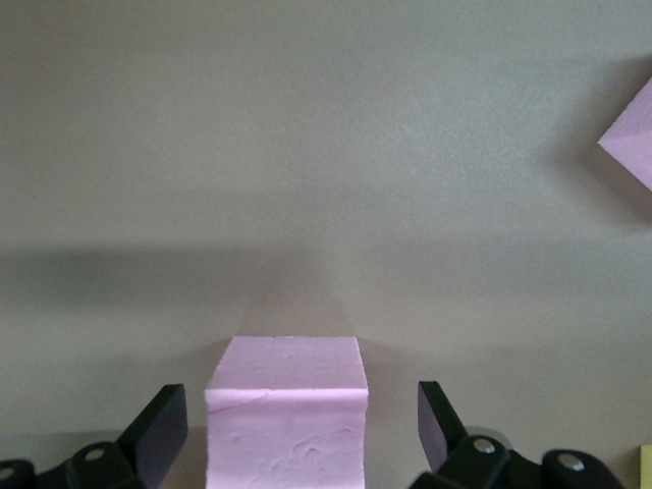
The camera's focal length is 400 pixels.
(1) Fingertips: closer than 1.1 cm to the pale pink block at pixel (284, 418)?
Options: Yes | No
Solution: No
